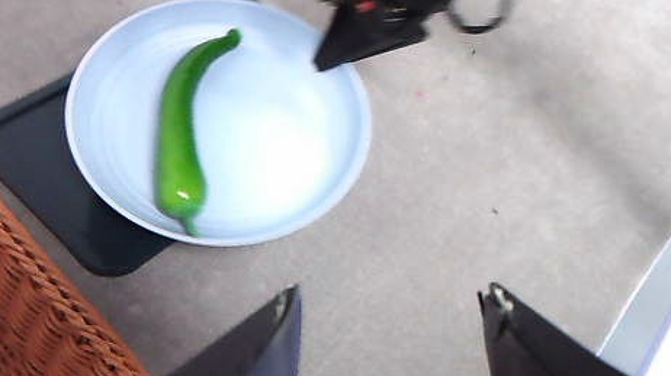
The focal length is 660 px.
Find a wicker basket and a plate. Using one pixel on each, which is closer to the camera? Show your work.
Wicker basket: pixel (42, 365), depth ≈ 38.4 cm
Plate: pixel (282, 128), depth ≈ 53.9 cm
Comparison: 38.4 < 53.9
Answer: wicker basket
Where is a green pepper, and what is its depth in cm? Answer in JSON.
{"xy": [177, 180], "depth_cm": 46.2}
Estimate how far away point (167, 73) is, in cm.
53.7
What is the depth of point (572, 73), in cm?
67.2
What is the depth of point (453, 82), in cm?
62.6
